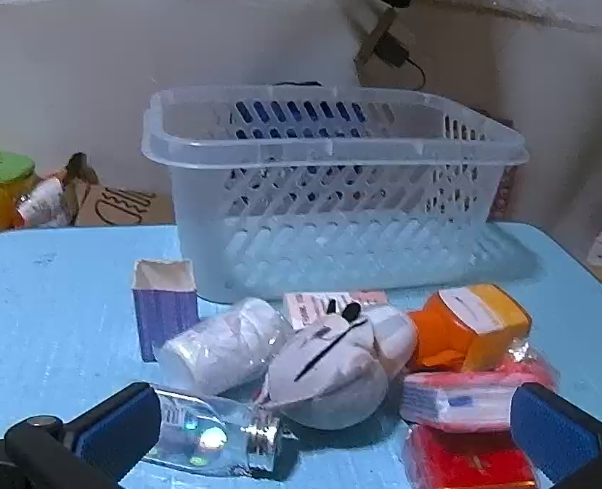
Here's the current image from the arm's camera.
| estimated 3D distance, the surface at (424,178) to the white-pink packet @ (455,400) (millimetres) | 183 |
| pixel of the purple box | (165,305) |
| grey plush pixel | (328,381) |
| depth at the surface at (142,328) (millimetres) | 313 |
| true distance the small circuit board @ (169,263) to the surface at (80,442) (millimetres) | Small circuit board not visible |
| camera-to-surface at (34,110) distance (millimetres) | 1040 |
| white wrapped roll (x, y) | (226,345) |
